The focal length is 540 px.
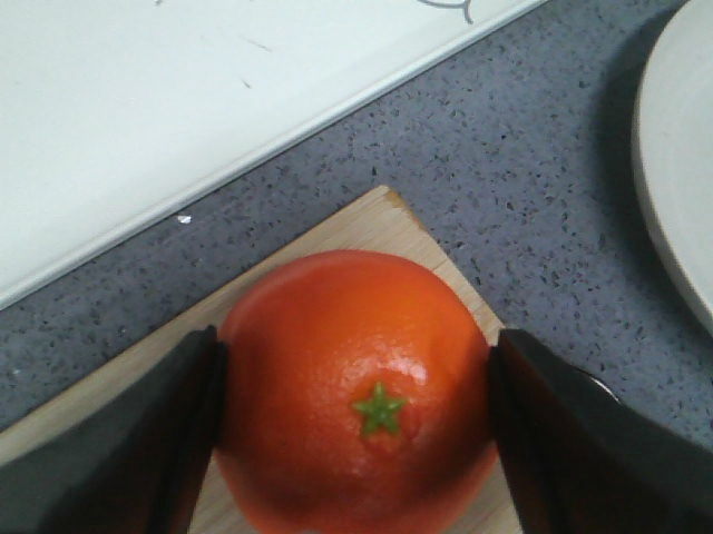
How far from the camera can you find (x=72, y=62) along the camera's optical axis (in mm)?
197

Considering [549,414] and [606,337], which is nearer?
[549,414]

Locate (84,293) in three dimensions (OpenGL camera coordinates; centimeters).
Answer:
(-8.7, -1.6, -17.4)

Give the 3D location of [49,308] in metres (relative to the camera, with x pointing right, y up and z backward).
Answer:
(-0.096, -0.021, -0.172)

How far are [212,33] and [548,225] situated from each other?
5.76 inches

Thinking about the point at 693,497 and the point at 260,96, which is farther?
the point at 260,96

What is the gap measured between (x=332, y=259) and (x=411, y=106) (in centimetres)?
10.8

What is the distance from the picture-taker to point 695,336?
200 millimetres

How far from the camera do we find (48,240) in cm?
17.3

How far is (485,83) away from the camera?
0.728 feet

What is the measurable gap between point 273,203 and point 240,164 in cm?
1.9

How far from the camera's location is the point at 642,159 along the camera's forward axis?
7.38 inches

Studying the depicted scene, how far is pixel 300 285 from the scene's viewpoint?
0.12 m

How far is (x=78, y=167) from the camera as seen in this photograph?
18.5 centimetres

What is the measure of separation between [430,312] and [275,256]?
0.07 meters

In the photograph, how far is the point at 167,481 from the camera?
90mm

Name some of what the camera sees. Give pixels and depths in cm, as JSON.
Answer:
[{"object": "white tray", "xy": [146, 100], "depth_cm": 19.7}, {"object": "orange", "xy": [357, 389], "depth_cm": 10.2}, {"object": "off-white plate", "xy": [680, 167], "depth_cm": 21.4}]

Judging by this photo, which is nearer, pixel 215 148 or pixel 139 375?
pixel 139 375
